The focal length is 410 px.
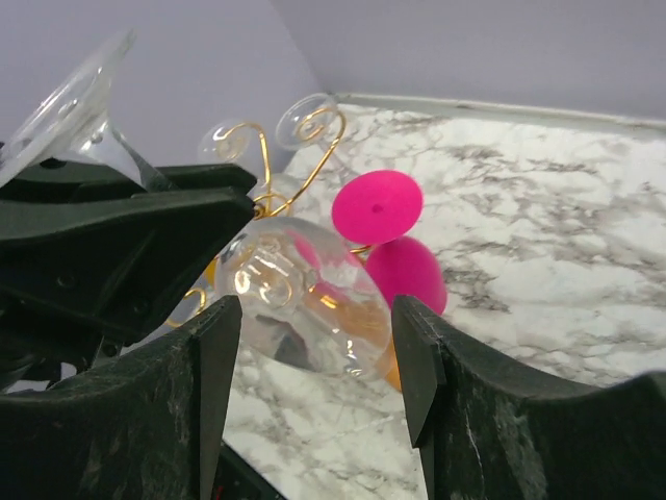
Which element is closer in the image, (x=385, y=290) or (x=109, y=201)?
(x=109, y=201)

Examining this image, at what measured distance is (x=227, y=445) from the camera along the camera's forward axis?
2.160 feet

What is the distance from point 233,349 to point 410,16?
70.5cm

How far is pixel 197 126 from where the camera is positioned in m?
0.768

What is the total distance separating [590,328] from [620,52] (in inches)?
14.81

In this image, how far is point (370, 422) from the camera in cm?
57.8

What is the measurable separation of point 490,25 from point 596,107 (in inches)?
8.49

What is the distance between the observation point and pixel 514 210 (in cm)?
63.2

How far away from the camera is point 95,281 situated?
0.534 ft

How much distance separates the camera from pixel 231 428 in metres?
0.670

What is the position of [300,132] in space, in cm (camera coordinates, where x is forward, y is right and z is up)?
(40.1, -3.4, 11.6)

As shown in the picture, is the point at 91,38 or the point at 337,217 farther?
the point at 91,38

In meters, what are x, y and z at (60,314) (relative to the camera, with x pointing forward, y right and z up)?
(0.161, -0.109, -0.025)

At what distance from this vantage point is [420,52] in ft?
2.415

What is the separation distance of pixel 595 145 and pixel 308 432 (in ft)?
2.034

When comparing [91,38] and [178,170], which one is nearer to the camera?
[178,170]

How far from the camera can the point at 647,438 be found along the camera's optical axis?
36 millimetres
